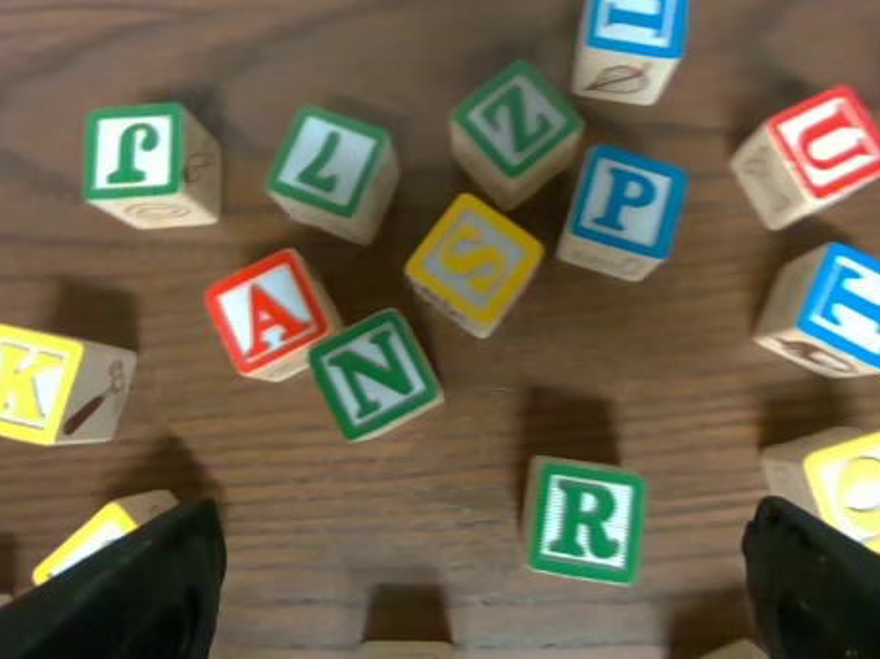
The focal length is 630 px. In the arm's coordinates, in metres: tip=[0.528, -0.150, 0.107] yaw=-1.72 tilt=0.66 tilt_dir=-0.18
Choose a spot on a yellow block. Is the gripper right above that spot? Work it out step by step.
Yellow block: at (24, 364)
Spot straight below the gripper: (468, 485)
Error right in the picture ~ -0.130 m
Error up in the picture ~ 0.034 m
Picture right, in the arm's axes = (cos(yaw), sin(yaw)) = (cos(-1.72), sin(-1.72)) = (-0.149, -0.989)
Picture up, in the arm's axes = (-sin(yaw), cos(yaw)) = (0.989, -0.149)
Move = error right * picture right + error up * picture up = -0.130 * (-0.149, -0.989) + 0.034 * (0.989, -0.149) = (0.053, 0.124) m
New position = tip + move = (0.528, -0.150) + (0.053, 0.124) = (0.581, -0.026) m
Distance to move = sqrt(0.053**2 + 0.124**2) = 0.135 m
Lined up (within 0.02 m)? 0.135 >= 0.02, so no
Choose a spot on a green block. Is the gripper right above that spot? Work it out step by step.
Green block: at (583, 496)
Spot straight below the gripper: (468, 485)
Error right in the picture ~ 0.032 m
Error up in the picture ~ -0.001 m
Picture right, in the arm's axes = (cos(yaw), sin(yaw)) = (cos(-1.72), sin(-1.72)) = (-0.149, -0.989)
Picture up, in the arm's axes = (-sin(yaw), cos(yaw)) = (0.989, -0.149)
Move = error right * picture right + error up * picture up = 0.032 * (-0.149, -0.989) + (-0.001) * (0.989, -0.149) = (-0.006, -0.031) m
New position = tip + move = (0.528, -0.150) + (-0.006, -0.031) = (0.522, -0.181) m
Distance to move = sqrt((-0.006)**2 + (-0.031)**2) = 0.032 m
Lined up (within 0.02 m)? 0.032 >= 0.02, so no
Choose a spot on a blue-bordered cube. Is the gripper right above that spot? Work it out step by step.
Blue-bordered cube: at (621, 223)
Spot straight below the gripper: (468, 485)
Error right in the picture ~ 0.045 m
Error up in the picture ~ 0.078 m
Picture right, in the arm's axes = (cos(yaw), sin(yaw)) = (cos(-1.72), sin(-1.72)) = (-0.149, -0.989)
Picture up, in the arm's axes = (-sin(yaw), cos(yaw)) = (0.989, -0.149)
Move = error right * picture right + error up * picture up = 0.045 * (-0.149, -0.989) + 0.078 * (0.989, -0.149) = (0.070, -0.056) m
New position = tip + move = (0.528, -0.150) + (0.070, -0.056) = (0.598, -0.206) m
Distance to move = sqrt(0.070**2 + (-0.056)**2) = 0.090 m
Lined up (within 0.02 m)? 0.090 >= 0.02, so no
